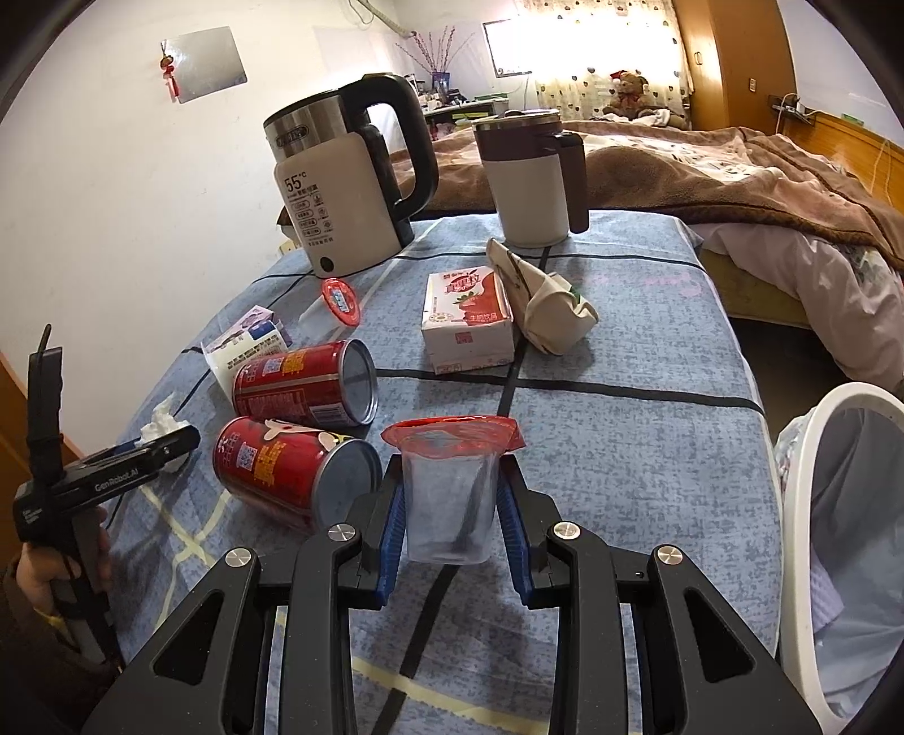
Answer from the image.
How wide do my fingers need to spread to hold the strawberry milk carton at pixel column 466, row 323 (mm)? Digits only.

52

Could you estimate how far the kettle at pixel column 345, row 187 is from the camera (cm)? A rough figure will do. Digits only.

32

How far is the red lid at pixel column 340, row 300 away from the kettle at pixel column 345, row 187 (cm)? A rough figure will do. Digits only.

15

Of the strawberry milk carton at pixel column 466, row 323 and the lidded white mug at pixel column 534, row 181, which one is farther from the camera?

lidded white mug

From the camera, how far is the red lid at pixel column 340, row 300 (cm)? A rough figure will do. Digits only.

27

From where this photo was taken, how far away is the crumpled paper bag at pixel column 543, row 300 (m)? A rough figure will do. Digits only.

0.18

